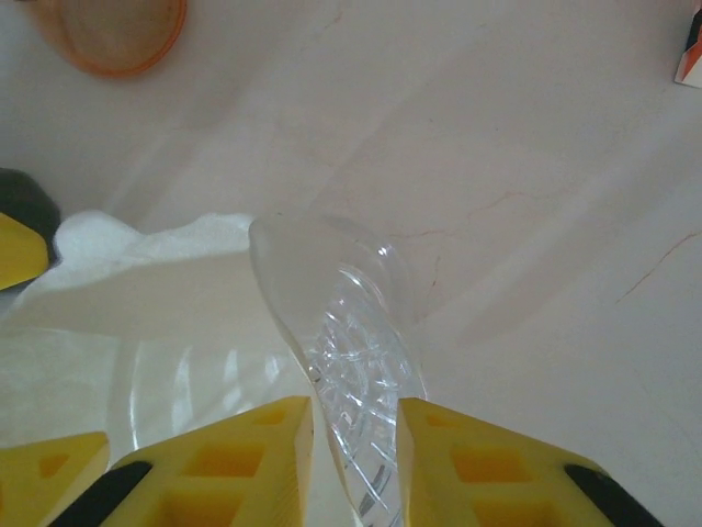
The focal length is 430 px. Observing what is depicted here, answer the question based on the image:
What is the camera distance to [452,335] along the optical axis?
0.296 m

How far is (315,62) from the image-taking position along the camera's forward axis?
0.289m

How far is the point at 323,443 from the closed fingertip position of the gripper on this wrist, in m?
0.230

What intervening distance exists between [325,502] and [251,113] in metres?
0.278

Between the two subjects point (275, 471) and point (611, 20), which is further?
point (611, 20)

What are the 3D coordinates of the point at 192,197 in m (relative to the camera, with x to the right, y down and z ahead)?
(-0.110, -0.047, 0.302)

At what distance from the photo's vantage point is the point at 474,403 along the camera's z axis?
11.71 inches

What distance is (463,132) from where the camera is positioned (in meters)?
0.286

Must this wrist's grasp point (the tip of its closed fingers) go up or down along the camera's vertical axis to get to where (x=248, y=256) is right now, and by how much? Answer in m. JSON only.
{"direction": "up", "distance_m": 0.039}

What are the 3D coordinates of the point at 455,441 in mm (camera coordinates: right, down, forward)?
(18, 30, 72)

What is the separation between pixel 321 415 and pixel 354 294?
87mm

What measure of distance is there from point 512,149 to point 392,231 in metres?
0.096

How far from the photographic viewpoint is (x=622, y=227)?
28.3 centimetres

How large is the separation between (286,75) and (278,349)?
18.7 cm

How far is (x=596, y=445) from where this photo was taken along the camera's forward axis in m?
0.294

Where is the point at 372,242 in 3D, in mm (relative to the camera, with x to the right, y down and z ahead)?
(16, -15, 295)

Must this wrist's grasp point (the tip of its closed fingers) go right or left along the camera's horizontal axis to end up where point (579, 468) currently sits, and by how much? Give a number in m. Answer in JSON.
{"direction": "right", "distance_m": 0.033}

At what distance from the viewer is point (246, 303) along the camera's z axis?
0.298m

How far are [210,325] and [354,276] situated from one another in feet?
0.351

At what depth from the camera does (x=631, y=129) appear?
0.912 ft

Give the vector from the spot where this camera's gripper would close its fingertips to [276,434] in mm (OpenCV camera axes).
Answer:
(-14, -4, -20)

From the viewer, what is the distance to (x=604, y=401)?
291 mm

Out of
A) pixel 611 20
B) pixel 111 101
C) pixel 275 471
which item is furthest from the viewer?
pixel 111 101

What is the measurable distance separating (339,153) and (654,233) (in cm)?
21.5

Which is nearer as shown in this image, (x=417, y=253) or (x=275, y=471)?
(x=275, y=471)

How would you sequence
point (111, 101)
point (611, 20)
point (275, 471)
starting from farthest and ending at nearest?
point (111, 101) → point (611, 20) → point (275, 471)

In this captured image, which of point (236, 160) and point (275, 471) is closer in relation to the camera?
point (275, 471)
